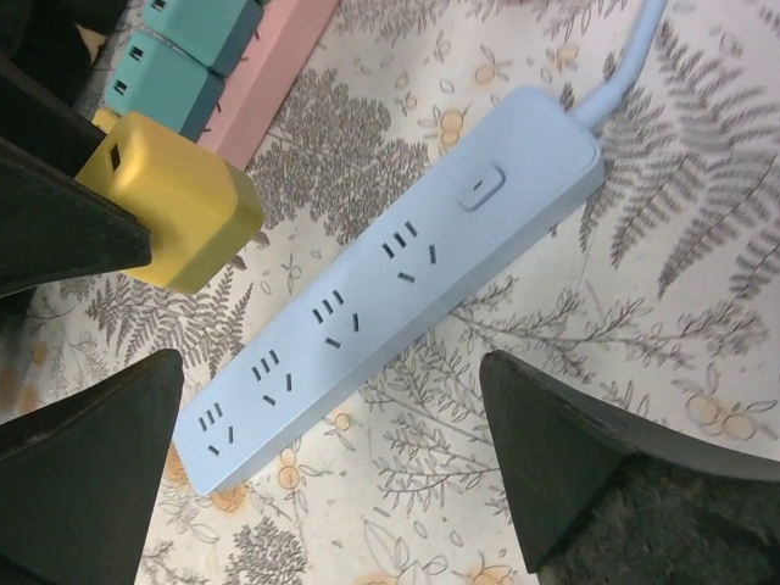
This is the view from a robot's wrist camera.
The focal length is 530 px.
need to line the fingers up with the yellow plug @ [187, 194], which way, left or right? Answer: Left
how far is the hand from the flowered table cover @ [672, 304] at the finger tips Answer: 12.3 cm
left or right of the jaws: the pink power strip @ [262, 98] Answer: Left
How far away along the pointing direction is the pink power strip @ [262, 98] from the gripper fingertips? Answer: 18.1 cm
